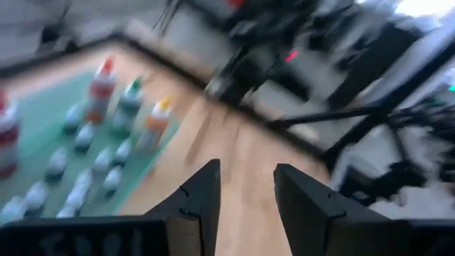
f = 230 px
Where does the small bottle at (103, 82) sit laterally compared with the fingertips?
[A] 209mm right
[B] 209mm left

B

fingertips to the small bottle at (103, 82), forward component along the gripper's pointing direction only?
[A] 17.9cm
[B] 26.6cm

B

